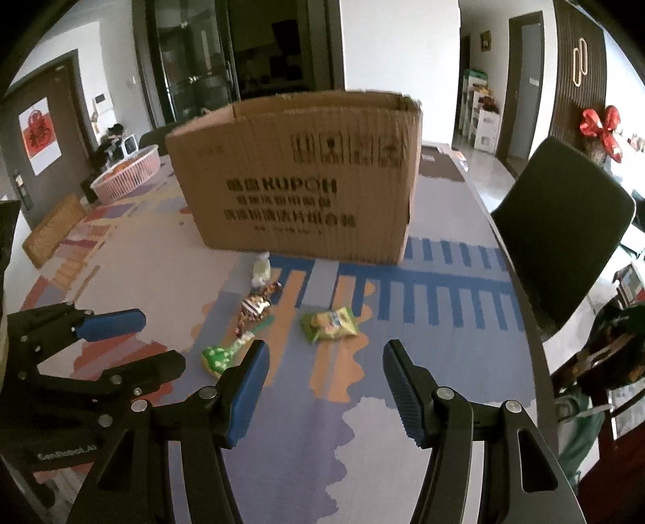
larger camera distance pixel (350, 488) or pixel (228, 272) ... pixel (228, 272)
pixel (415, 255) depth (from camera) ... 25.6 cm
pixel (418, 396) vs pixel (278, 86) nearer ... pixel (418, 396)
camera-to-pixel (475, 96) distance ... 229.7 cm
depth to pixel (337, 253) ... 24.7 cm
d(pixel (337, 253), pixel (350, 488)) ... 20.7 cm
